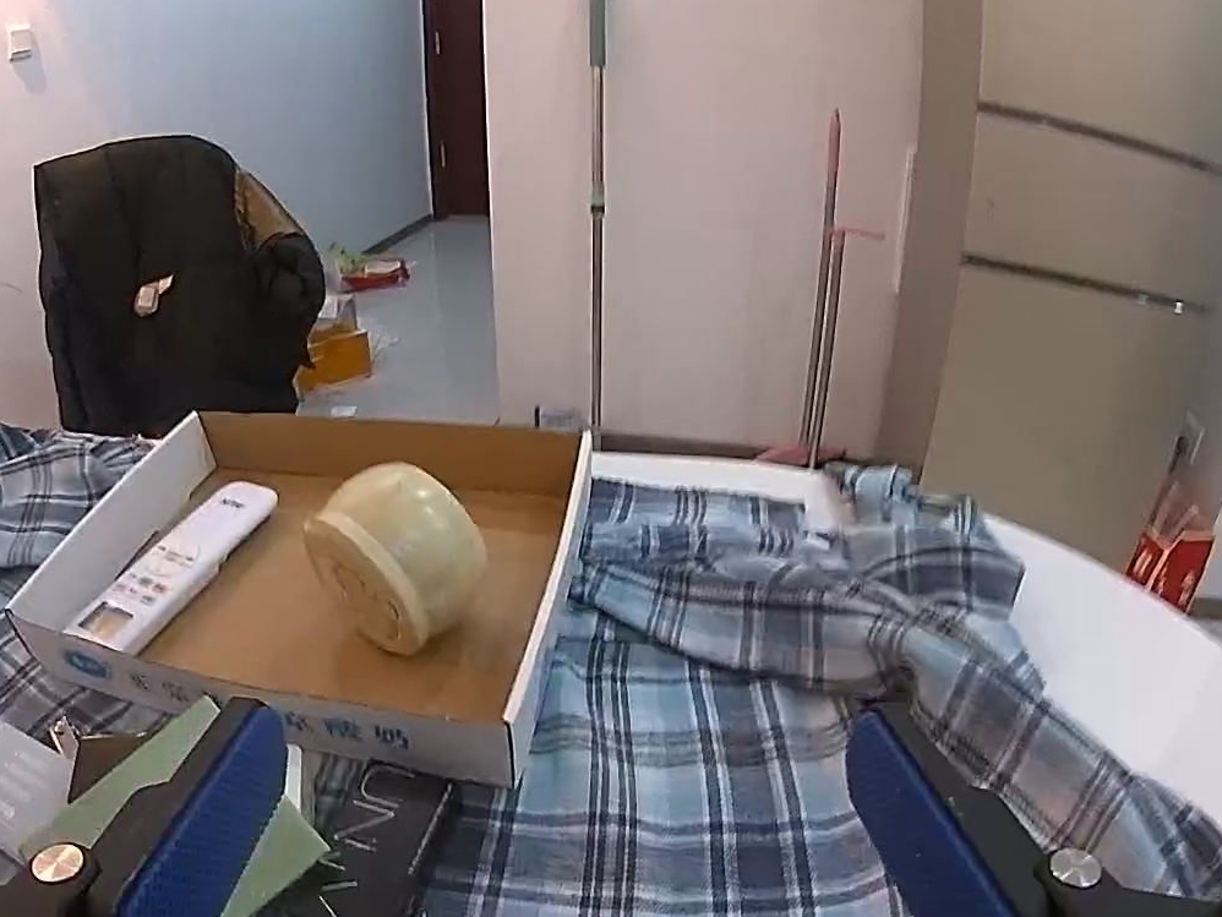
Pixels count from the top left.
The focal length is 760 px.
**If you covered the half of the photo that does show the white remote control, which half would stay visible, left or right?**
right

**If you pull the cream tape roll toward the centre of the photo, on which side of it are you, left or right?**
right

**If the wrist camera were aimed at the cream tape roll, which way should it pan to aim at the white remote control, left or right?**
left

